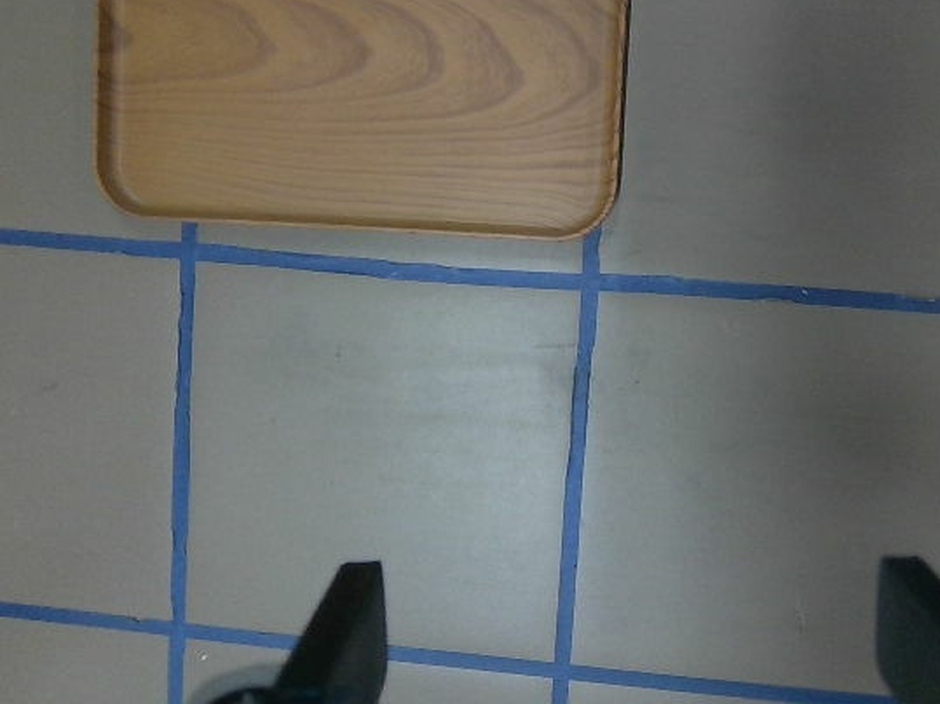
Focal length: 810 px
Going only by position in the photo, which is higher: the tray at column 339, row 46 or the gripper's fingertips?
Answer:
The tray at column 339, row 46 is higher in the photo.
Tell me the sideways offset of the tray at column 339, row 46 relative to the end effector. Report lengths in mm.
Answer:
Approximately 142mm left.
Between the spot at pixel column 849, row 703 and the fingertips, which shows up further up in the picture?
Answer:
In the picture, the fingertips appear further up.
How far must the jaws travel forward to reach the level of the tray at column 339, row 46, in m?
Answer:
Close to 0.324m.
